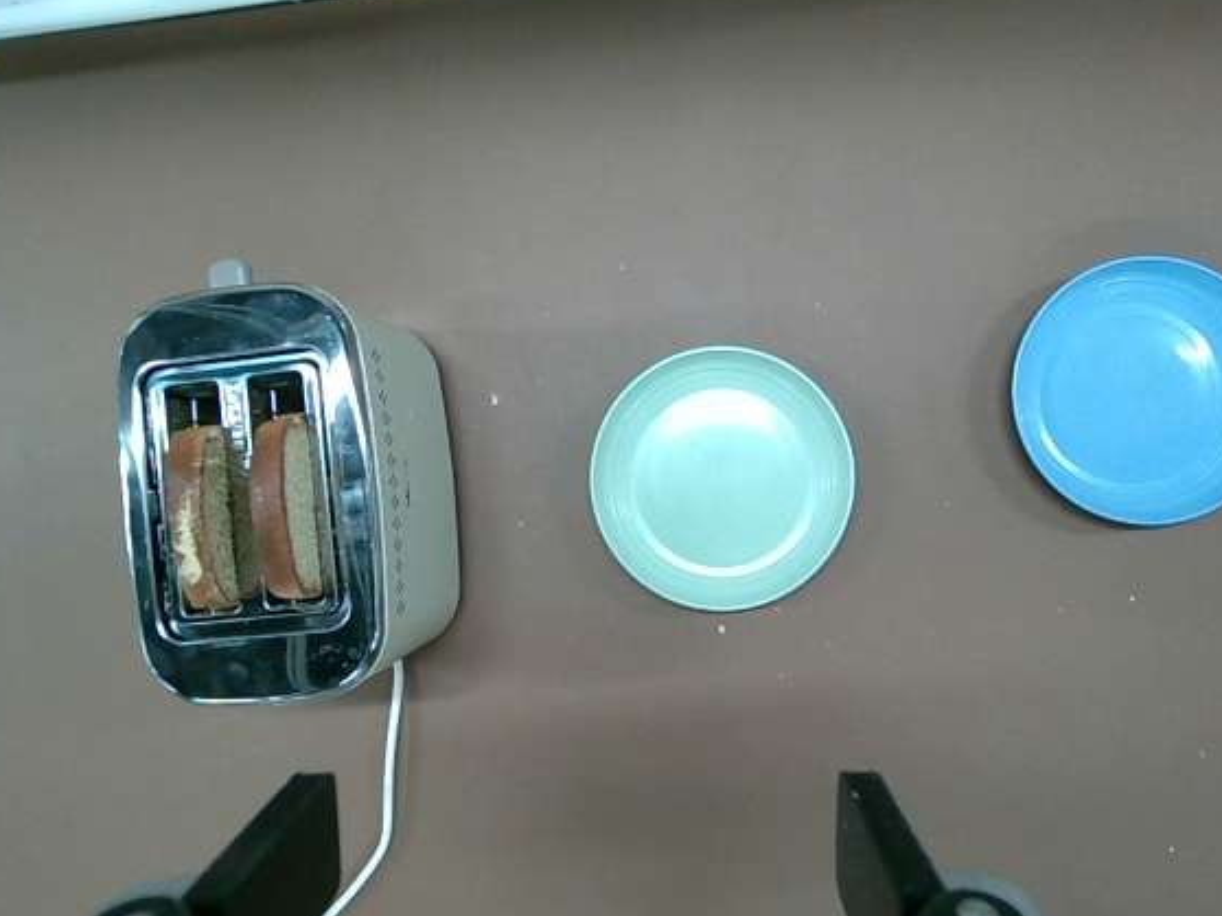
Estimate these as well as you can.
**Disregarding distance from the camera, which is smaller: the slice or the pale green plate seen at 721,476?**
the slice

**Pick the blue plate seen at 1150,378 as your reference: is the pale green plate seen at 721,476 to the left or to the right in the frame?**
left

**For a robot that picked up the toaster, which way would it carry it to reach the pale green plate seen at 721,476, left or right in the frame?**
right

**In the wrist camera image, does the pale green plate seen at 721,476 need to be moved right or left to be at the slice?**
left

